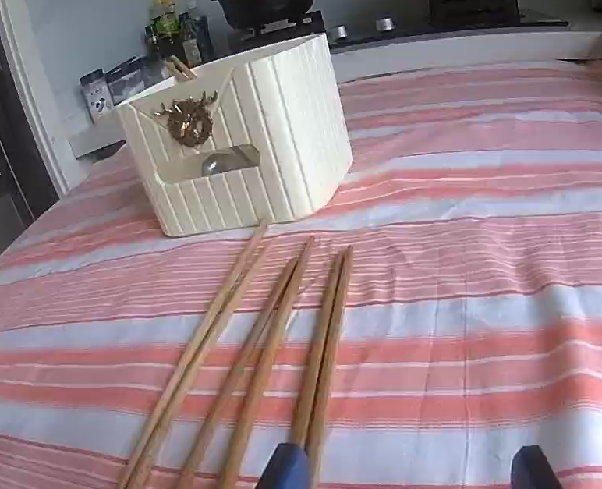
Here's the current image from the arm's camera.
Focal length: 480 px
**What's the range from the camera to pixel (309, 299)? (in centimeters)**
26.9 cm

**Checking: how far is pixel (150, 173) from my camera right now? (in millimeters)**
381 mm

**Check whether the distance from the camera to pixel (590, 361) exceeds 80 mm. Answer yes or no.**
Yes

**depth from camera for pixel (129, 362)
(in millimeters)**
271 mm

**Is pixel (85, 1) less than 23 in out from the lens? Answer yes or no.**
No

